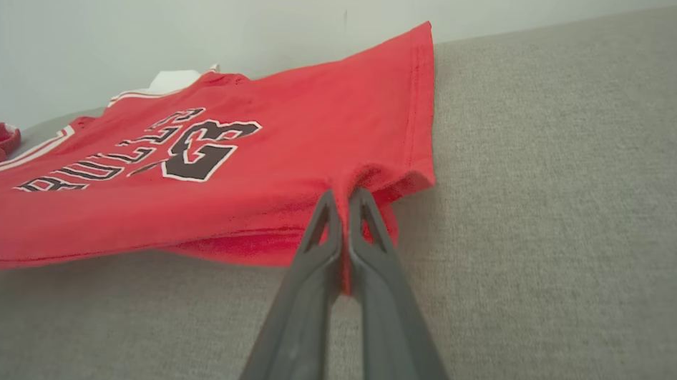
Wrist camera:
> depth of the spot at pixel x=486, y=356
13.6 cm
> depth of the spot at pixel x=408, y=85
26.6 cm
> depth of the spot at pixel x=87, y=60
65.7 cm
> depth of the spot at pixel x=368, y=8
48.2 cm
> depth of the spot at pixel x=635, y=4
39.4 cm
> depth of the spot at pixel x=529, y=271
15.1 cm
